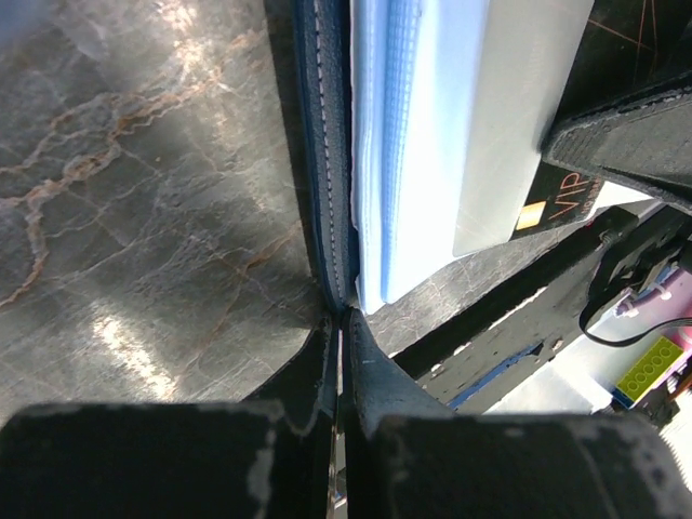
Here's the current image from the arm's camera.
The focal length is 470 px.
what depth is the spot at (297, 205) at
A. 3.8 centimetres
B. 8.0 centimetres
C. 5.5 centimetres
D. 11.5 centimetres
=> D
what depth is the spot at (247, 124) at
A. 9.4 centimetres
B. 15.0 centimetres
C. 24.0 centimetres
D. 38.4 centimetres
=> A
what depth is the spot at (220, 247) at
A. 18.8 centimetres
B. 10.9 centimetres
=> B
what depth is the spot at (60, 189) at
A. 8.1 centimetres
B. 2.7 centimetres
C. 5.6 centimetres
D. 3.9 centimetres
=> A
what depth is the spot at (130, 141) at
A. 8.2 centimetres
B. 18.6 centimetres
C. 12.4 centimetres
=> A
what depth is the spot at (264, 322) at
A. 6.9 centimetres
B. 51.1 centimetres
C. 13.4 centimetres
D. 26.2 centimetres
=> C
